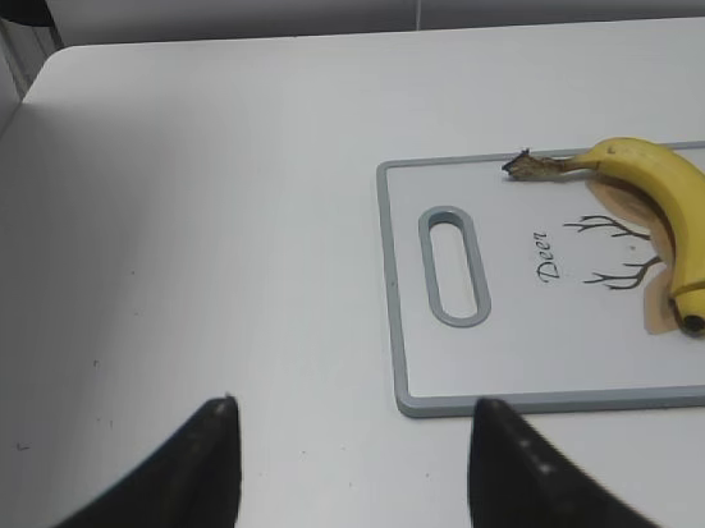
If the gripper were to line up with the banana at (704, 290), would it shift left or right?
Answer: right
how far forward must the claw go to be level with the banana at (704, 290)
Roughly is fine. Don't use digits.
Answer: two hundred sixty-one millimetres
